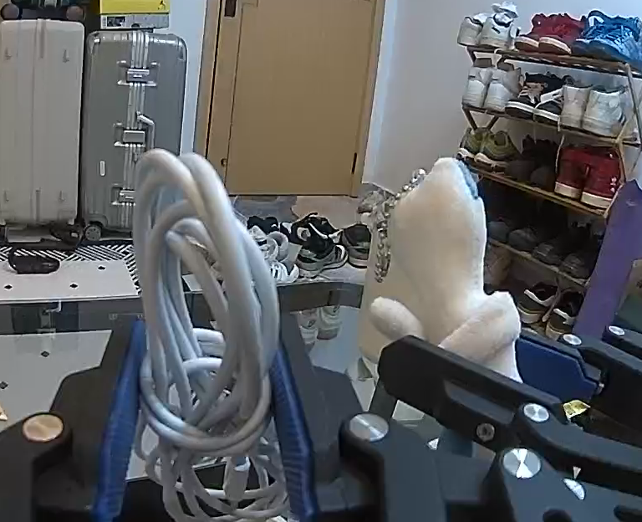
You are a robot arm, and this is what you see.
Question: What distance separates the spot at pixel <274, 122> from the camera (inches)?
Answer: 92.0 in

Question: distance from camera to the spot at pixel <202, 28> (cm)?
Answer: 197.6 cm

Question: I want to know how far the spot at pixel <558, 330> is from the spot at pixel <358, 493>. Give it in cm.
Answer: 161.9 cm

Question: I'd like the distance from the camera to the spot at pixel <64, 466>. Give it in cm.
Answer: 7.0 cm

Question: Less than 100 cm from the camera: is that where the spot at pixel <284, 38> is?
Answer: no

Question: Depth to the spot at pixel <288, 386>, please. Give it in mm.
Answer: 95 mm

